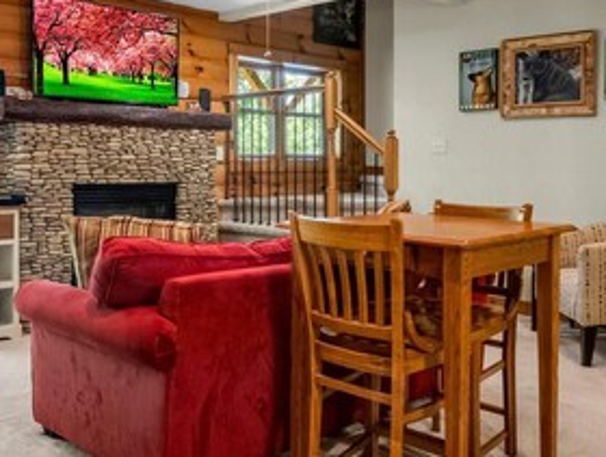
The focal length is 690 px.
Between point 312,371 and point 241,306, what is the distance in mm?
348

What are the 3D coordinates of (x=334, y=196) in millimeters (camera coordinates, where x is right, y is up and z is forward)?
(215, 246, 4933)

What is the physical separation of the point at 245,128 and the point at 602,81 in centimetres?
336

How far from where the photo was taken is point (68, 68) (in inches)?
207

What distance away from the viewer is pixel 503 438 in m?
2.73

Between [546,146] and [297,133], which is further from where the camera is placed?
[297,133]

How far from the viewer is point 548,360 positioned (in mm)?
2626

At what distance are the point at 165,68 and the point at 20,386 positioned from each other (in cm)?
311

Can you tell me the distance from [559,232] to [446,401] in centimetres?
81

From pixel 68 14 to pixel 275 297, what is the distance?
144 inches

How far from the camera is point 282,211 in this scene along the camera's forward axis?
21.2 ft

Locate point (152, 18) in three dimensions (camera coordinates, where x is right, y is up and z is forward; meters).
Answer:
(-1.30, 1.81, 5.74)

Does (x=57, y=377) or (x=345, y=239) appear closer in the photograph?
(x=345, y=239)

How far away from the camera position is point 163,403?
7.71ft

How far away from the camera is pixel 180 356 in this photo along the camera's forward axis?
2348mm

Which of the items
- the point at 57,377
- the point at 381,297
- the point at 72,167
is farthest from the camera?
the point at 72,167

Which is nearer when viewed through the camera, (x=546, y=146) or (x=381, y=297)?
(x=381, y=297)

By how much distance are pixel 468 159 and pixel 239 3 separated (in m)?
2.44

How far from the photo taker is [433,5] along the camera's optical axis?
6087 mm

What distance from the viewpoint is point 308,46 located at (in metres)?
7.41

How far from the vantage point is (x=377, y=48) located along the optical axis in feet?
26.4

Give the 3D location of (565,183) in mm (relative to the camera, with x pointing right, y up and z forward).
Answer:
(2042, 372, 5447)

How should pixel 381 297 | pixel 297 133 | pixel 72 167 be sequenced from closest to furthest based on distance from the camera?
pixel 381 297, pixel 72 167, pixel 297 133
